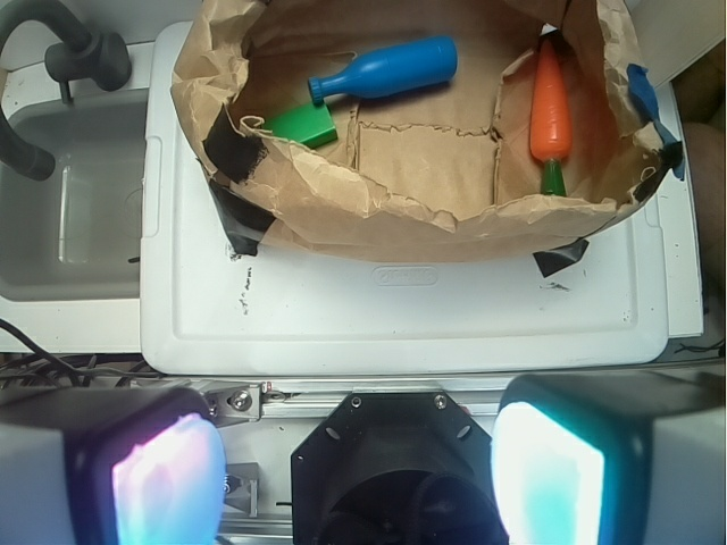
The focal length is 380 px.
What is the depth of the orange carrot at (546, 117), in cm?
27.3
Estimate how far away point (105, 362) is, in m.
0.288
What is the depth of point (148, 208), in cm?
28.9
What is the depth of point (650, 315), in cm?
27.7
